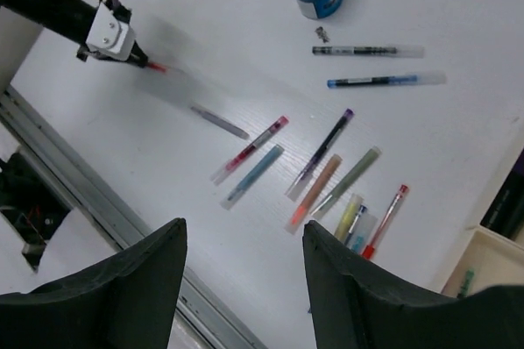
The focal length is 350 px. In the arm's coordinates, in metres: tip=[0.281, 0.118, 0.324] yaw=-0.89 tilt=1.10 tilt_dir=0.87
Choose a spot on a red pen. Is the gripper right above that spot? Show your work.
Red pen: pixel (400, 200)
Going straight down, the gripper lands at: (340, 243)
Error right in the picture ≈ 0.075 m
Error up in the picture ≈ 0.050 m
Picture right, in the arm's axes = (cos(yaw), sin(yaw)) = (cos(-0.89), sin(-0.89)) = (0.629, -0.777)
Picture up, in the arm's axes = (-sin(yaw), cos(yaw)) = (0.777, 0.629)
Move = error right · picture right + error up · picture up = 0.075 · (0.629, -0.777) + 0.050 · (0.777, 0.629) = (0.086, -0.027) m
Goal = tip + move = (0.281, 0.118) + (0.086, -0.027) = (0.367, 0.091) m
Distance to move = √(0.086² + (-0.027)²) = 0.090 m
Lined up (within 0.02 m)? 0.090 ≥ 0.02, so no
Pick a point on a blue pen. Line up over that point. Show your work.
Blue pen: pixel (276, 152)
Going straight down, the gripper lands at: (340, 243)
Error right in the picture ≈ -0.080 m
Error up in the picture ≈ 0.124 m
Picture right, in the arm's axes = (cos(yaw), sin(yaw)) = (cos(-0.89), sin(-0.89)) = (0.629, -0.777)
Picture up, in the arm's axes = (-sin(yaw), cos(yaw)) = (0.777, 0.629)
Move = error right · picture right + error up · picture up = -0.080 · (0.629, -0.777) + 0.124 · (0.777, 0.629) = (0.046, 0.140) m
Goal = tip + move = (0.281, 0.118) + (0.046, 0.140) = (0.327, 0.258) m
Distance to move = √(0.046² + 0.140²) = 0.147 m
Already lined up (within 0.02 m)? 0.147 ≥ 0.02, so no
